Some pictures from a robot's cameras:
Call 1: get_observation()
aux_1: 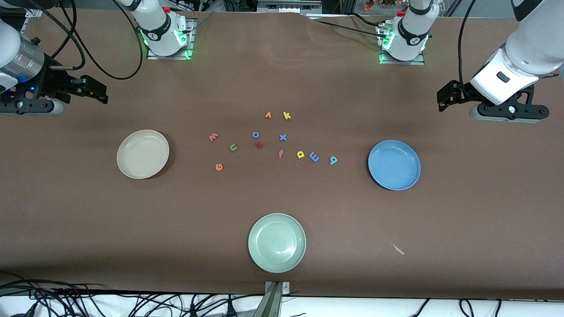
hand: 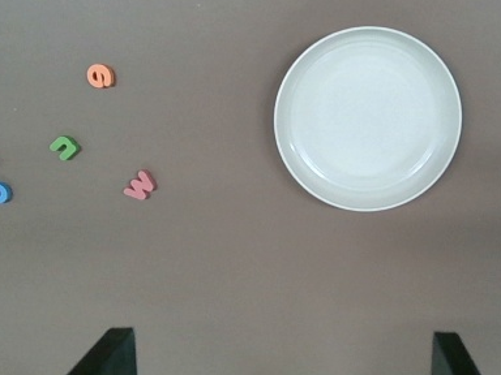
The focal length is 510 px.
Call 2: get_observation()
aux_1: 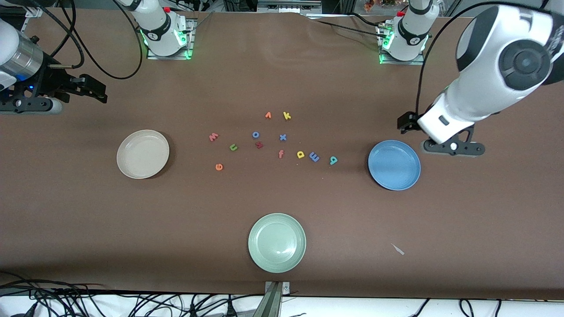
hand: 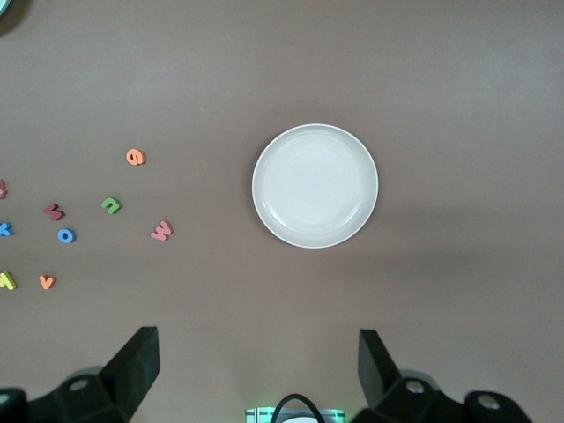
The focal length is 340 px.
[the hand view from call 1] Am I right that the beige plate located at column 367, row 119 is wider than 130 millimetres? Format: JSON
{"value": true}
